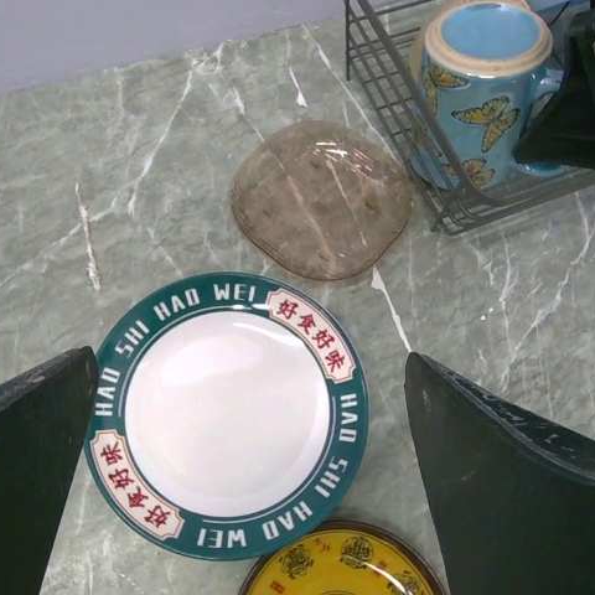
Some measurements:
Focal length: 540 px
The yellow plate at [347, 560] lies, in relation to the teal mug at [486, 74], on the left side of it in the image.
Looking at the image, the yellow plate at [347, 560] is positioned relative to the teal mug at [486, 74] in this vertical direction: down.
